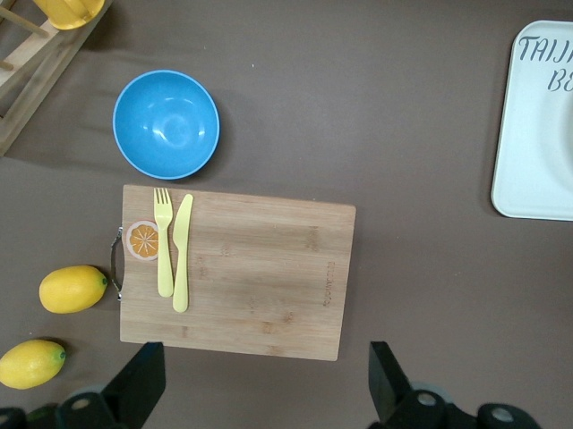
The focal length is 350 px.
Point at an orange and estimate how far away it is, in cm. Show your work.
Pixel: (141, 241)
Edge pixels: (142, 221), (142, 259)
Size in the image = 259 - 221 = 38 px
Real size ≈ 5.5 cm
Depth = focal length · real size / size in the image = 350 · 5.5 / 38 = 50.7 cm
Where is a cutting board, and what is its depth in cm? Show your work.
Pixel: (269, 261)
Edge pixels: (124, 262), (346, 283)
Size in the image = √((346 - 124)² + (283 - 262)²) = 223 px
Real size ≈ 32.1 cm
Depth = focal length · real size / size in the image = 350 · 32.1 / 223 = 50.4 cm
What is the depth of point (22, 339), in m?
0.52
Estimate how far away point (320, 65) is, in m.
0.47
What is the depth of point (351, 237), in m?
0.49
